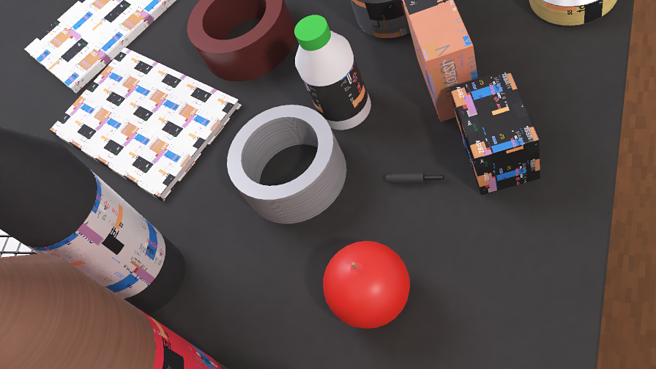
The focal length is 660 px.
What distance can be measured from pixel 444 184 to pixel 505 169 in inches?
2.55

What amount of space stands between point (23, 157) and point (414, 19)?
1.122ft

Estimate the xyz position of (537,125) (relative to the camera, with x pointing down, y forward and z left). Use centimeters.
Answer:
(-5.4, 60.6, -19.2)

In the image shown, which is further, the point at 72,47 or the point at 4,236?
the point at 72,47

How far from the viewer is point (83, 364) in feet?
1.174

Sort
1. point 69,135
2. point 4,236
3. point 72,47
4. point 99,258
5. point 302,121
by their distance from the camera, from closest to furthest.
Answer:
point 99,258 < point 302,121 < point 4,236 < point 69,135 < point 72,47

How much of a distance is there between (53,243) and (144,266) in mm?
94

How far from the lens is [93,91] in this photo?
788mm

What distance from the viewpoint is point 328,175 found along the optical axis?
0.600 meters

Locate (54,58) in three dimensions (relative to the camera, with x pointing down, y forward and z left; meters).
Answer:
(-0.159, 0.838, 0.346)

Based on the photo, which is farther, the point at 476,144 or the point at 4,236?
the point at 4,236

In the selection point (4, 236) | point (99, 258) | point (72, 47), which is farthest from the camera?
point (72, 47)

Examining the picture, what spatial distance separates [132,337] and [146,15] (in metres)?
0.538

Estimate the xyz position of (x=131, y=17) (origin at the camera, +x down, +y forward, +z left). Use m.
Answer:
(-0.210, 0.836, 0.248)

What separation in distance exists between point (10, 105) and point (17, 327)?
1.923 feet

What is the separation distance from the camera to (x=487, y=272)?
0.549 m

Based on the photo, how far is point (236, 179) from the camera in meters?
0.612

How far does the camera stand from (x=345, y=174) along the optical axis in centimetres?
63.8

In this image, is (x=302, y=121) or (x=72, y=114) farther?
(x=72, y=114)

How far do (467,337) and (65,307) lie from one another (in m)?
0.311

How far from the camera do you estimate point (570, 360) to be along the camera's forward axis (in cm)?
49.6

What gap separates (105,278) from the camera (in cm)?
55.4

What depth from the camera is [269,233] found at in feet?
2.063
